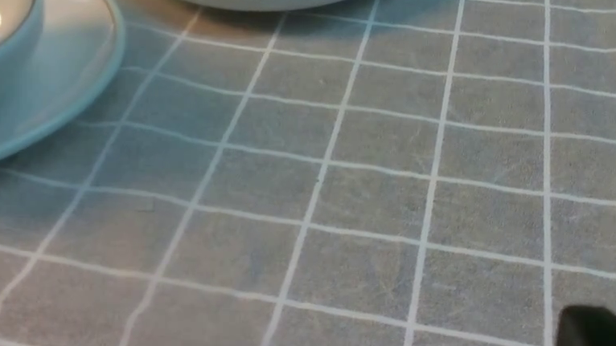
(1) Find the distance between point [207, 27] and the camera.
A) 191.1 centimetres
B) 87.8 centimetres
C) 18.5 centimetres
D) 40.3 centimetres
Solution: D)
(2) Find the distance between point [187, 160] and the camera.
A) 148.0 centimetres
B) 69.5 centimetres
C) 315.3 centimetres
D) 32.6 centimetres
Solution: D)
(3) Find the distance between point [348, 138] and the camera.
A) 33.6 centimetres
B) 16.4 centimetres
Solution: A)
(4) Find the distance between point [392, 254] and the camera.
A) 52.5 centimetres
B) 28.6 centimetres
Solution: B)
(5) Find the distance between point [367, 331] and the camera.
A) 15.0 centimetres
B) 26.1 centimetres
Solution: B)
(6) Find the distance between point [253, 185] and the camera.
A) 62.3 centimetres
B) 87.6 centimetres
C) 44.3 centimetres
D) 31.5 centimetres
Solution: D)
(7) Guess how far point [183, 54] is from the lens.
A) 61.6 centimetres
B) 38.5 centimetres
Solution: B)
